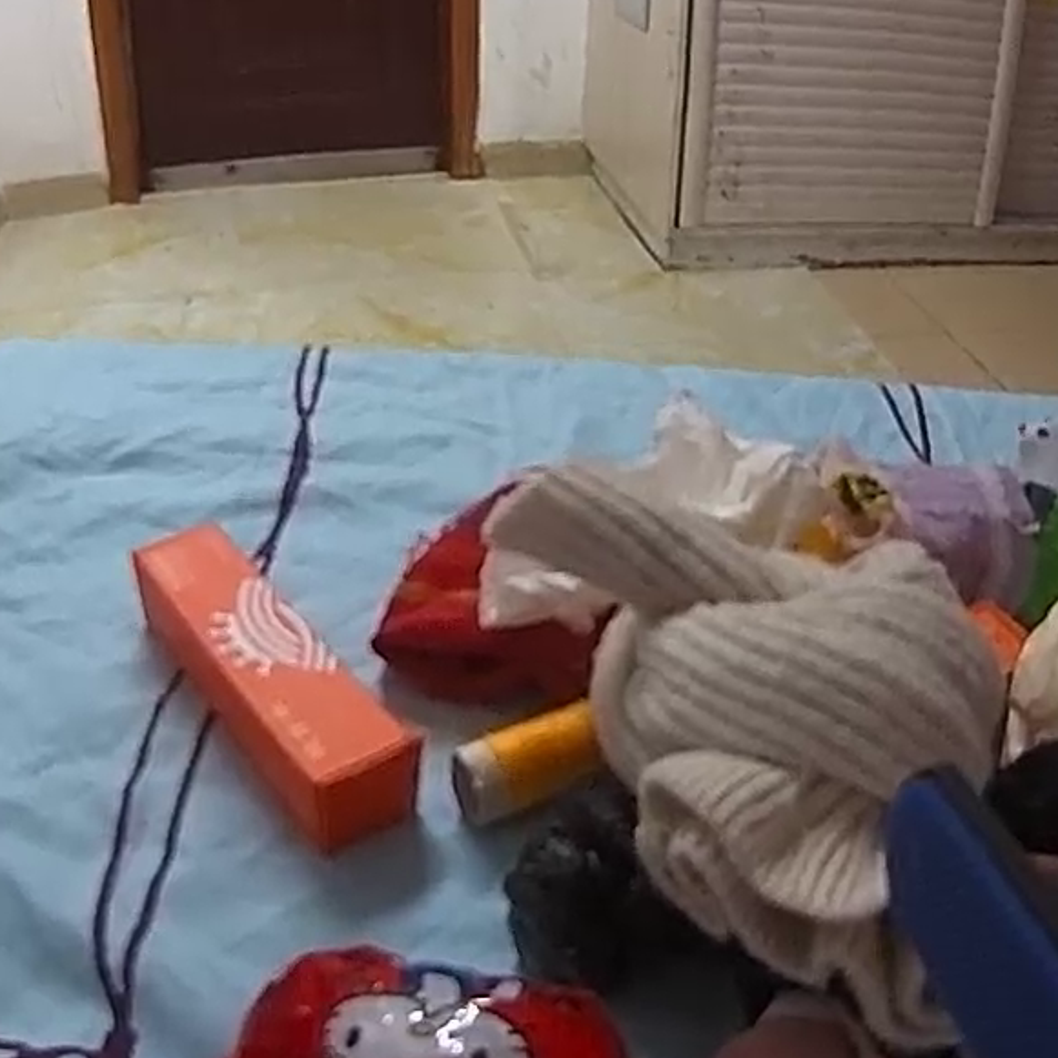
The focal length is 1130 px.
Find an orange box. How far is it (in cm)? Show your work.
Location: (272, 685)
Edge pixels: (220, 723), (325, 645)
Apparent span = √((325 - 220)² + (723 - 645)²) = 131 px
Physical span ≈ 2.9 cm
Depth = focal length × physical span / apparent span = 1130 × 2.9 / 131 = 25.0 cm
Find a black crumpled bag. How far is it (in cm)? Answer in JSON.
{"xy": [581, 904], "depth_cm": 19.0}
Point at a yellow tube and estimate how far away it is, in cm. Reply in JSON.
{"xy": [527, 758], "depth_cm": 22.6}
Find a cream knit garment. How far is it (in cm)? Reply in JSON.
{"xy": [791, 731], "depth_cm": 16.2}
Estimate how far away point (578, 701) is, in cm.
24.8
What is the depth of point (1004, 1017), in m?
0.079
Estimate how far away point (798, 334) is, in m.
2.022
